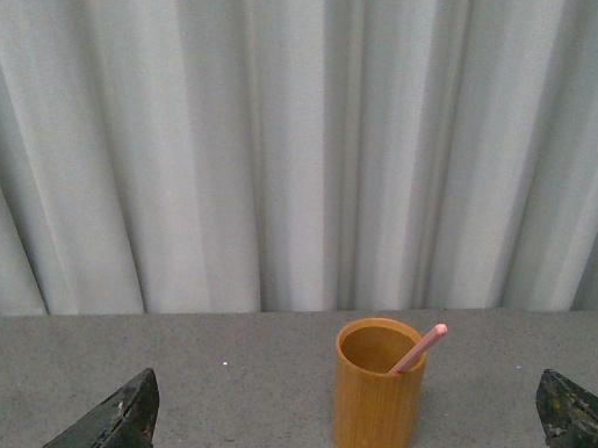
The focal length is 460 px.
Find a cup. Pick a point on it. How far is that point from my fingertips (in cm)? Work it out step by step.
Where the fingertips would meet: pixel (336, 381), depth ≈ 10.0 cm
Cup: pixel (375, 410), depth ≈ 40.4 cm
Forward = object depth − fingertip depth = 40.4 − 10.0 = 30.4 cm
Right of the fingertips ≈ 5.8 cm
Down from the fingertips ≈ 9.4 cm
Total distance = √(forward² + right² + down²) = √(30.4² + 5.8² + 9.4²) = 32.3 cm
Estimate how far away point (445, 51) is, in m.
0.533
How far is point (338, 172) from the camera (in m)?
0.596
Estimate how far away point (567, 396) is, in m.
0.089
